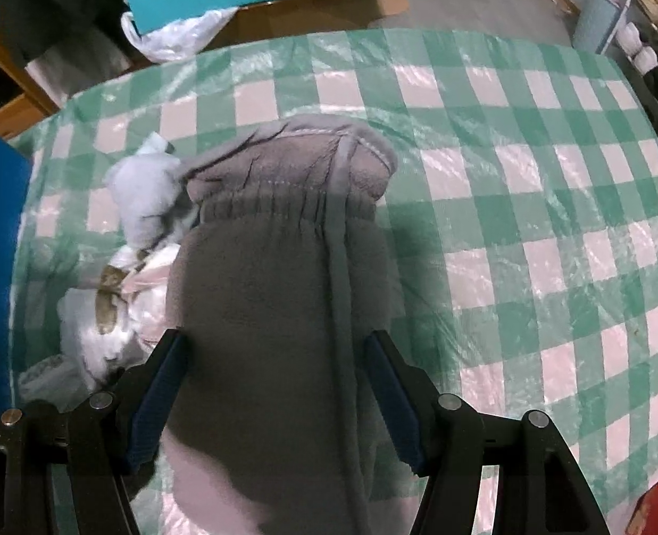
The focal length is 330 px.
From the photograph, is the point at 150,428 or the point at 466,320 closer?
the point at 150,428

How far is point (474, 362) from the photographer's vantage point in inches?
6.87

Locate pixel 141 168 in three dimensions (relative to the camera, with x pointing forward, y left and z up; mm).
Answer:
(144, 96, 51)

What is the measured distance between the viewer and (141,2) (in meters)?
0.27

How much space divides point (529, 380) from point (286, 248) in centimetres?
17.0

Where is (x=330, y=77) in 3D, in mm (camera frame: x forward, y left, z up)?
(208, -5, 135)

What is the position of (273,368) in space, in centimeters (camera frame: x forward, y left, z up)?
(10.7, 1.8, -3.5)

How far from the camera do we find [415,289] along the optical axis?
0.614ft

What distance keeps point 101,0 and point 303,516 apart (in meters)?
0.65

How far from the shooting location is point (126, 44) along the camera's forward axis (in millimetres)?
543

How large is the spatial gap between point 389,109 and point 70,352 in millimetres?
251

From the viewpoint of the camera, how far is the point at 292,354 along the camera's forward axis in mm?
108

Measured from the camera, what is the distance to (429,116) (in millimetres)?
206

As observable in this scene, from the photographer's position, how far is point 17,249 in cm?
18.2

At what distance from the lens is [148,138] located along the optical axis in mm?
196

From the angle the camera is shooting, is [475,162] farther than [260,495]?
Yes

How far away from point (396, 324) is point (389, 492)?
97 millimetres

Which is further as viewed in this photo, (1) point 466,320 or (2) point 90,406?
(1) point 466,320

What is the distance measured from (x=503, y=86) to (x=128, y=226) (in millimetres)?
283

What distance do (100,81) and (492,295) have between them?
0.85 metres

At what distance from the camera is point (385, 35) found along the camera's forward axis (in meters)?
0.20

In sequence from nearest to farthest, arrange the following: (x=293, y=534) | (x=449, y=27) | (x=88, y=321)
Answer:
(x=293, y=534), (x=88, y=321), (x=449, y=27)

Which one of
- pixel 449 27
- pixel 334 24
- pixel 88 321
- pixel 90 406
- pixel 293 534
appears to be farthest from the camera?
pixel 449 27
